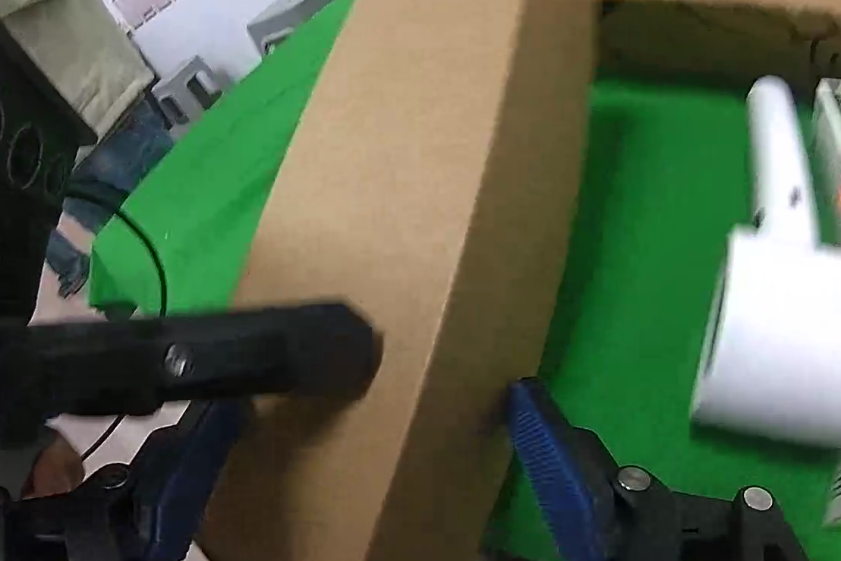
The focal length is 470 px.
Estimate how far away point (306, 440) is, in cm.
11.0
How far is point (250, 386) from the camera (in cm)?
8.4
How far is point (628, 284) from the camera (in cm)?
16.5
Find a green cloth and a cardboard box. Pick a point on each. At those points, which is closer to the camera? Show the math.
Green cloth: pixel (665, 179), depth ≈ 18.3 cm
Cardboard box: pixel (429, 179), depth ≈ 11.9 cm
Compare the depths: 11.9 < 18.3
Answer: cardboard box
